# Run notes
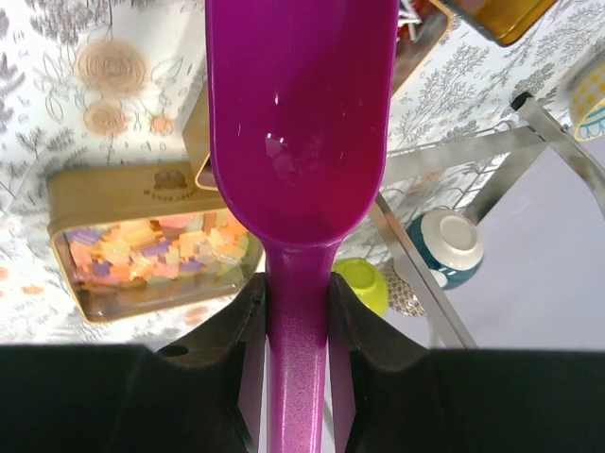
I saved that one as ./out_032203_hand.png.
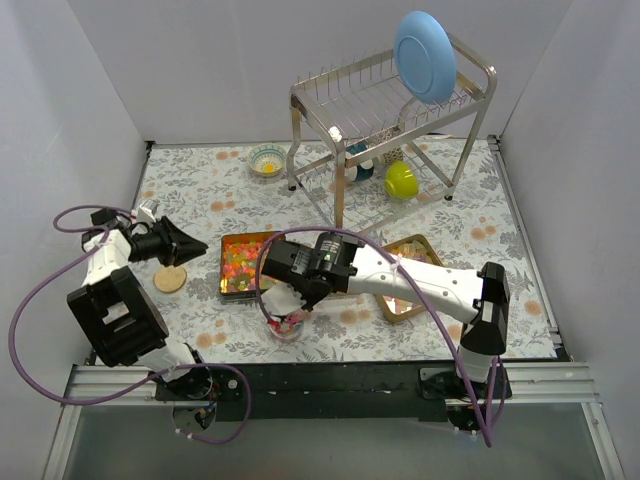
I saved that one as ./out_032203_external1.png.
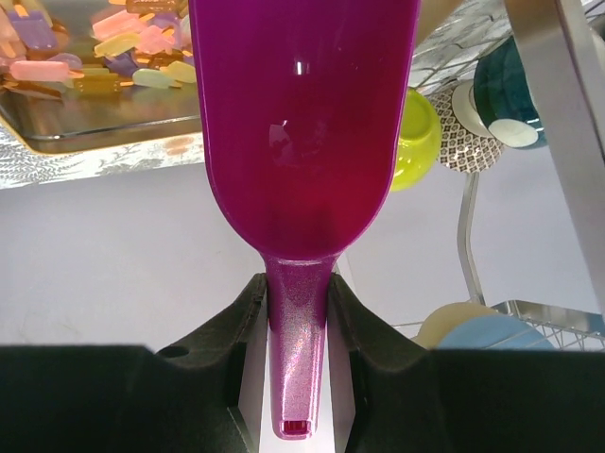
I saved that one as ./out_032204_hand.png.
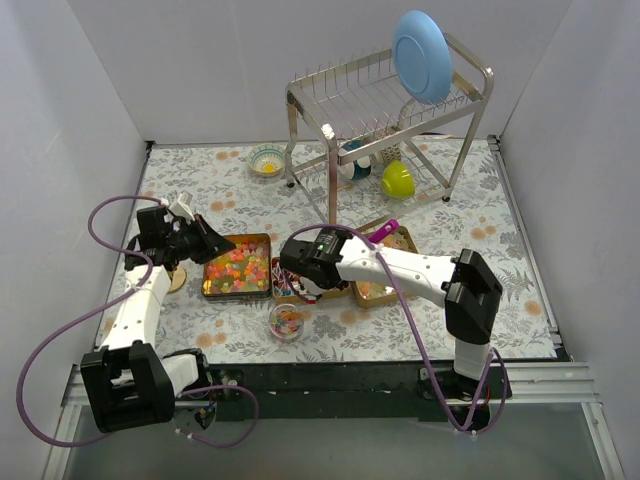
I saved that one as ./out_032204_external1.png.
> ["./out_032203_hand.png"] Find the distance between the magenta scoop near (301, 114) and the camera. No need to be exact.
roughly 11 cm
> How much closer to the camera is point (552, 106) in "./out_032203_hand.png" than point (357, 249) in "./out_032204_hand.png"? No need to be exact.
32 cm
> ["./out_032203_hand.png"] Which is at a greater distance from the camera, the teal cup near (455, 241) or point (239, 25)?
the teal cup near (455, 241)
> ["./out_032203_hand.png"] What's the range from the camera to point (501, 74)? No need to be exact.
roughly 39 cm
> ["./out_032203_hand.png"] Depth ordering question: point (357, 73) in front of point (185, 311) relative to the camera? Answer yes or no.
yes
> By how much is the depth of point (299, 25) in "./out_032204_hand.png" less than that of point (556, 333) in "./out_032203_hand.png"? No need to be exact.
47 cm
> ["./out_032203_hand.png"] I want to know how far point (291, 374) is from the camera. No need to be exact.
roughly 14 cm
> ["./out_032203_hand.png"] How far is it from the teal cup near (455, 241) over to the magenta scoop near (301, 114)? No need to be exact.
roughly 42 cm
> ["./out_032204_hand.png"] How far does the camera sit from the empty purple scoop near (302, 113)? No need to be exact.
roughly 10 cm
